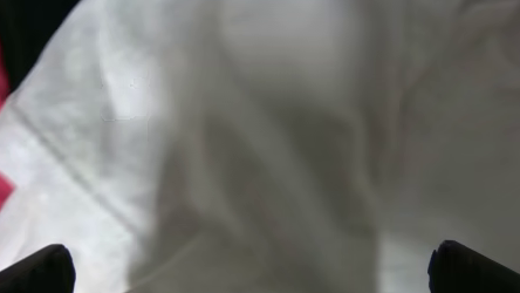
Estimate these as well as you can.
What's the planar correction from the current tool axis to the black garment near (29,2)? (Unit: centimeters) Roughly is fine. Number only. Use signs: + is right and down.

(-11, -5)

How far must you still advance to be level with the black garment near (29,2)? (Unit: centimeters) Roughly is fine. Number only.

13

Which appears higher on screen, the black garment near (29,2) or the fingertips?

the black garment near (29,2)

